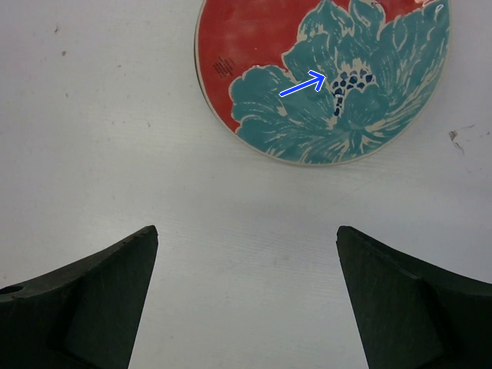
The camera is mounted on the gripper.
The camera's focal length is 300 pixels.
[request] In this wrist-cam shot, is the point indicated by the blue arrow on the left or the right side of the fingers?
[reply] Right
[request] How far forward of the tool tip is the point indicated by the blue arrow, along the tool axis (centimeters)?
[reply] About 17.3 cm
